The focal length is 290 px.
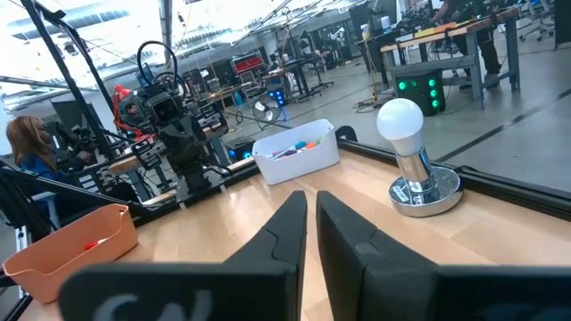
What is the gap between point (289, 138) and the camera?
30.12 inches

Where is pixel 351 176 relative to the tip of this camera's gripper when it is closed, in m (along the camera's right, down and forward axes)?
(0.118, 0.011, 0.465)

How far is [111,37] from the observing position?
3820mm

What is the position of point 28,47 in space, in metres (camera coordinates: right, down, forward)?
(-3.133, -1.385, 3.500)

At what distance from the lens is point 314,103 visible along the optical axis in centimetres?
447.5

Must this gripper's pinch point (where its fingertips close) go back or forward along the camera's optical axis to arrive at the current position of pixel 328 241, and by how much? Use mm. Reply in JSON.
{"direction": "back", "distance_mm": 22}

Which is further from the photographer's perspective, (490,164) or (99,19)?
(99,19)

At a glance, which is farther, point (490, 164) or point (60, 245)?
point (490, 164)

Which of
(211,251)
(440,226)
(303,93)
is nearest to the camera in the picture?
(440,226)

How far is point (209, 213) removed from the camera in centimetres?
62.5

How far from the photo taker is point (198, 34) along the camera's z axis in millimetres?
4186

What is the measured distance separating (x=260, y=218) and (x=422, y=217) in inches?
10.79

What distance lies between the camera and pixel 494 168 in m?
1.85

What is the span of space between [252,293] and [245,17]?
4.83m

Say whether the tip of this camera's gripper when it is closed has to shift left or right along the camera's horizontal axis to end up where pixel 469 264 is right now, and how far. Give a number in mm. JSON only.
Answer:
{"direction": "right", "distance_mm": 180}

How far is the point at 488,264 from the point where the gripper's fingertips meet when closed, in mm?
281

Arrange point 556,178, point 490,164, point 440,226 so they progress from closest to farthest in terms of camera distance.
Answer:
point 440,226, point 556,178, point 490,164

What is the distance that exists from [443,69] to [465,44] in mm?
289

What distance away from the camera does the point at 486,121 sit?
2.55 meters

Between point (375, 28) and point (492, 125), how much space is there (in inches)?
68.39

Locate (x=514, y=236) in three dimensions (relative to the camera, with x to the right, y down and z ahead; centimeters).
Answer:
(24.7, 8.1, 31.2)

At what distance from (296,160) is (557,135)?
2.29 meters

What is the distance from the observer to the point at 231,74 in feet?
14.51

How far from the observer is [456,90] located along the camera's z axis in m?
3.58

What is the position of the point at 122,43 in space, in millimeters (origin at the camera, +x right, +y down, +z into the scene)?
(-2204, -1596, 3879)

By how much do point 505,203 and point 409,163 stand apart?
4.92 inches

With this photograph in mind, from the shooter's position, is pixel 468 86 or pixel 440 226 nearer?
pixel 440 226
